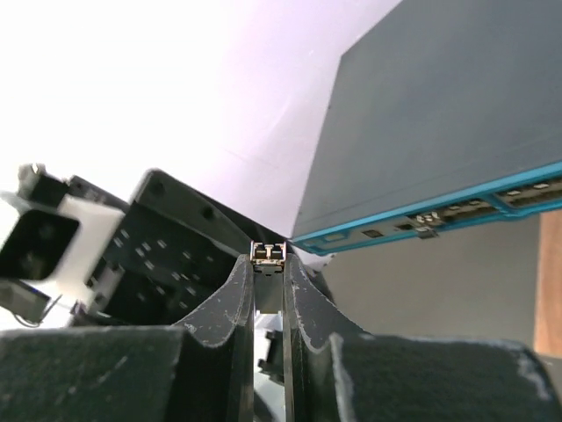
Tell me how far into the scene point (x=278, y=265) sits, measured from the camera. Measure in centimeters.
13.5 centimeters
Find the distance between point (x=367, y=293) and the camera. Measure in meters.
0.673 meters
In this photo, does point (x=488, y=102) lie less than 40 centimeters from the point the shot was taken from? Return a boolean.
True
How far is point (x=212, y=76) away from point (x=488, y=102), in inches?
22.0 inches
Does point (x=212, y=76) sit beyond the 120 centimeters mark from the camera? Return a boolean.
False
